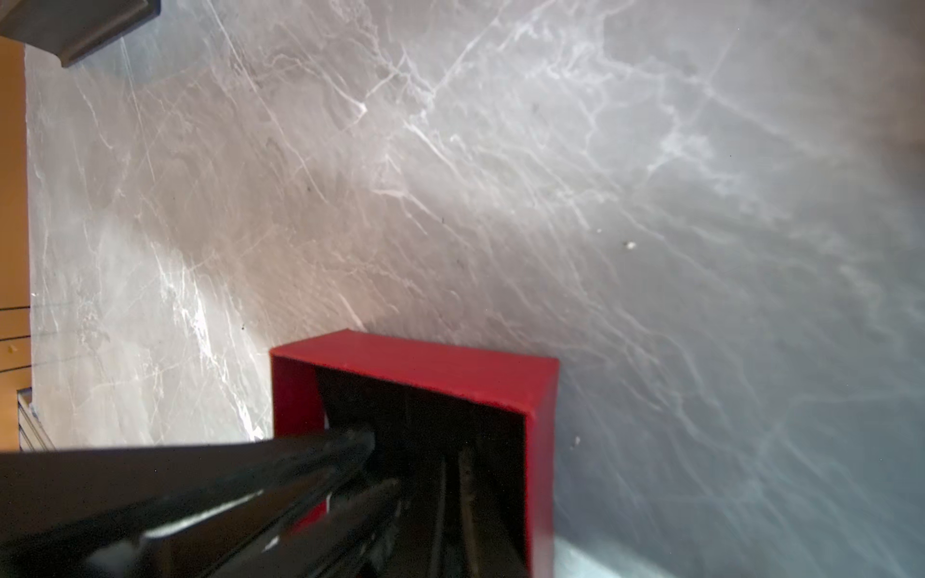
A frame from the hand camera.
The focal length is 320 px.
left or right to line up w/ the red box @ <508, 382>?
Right
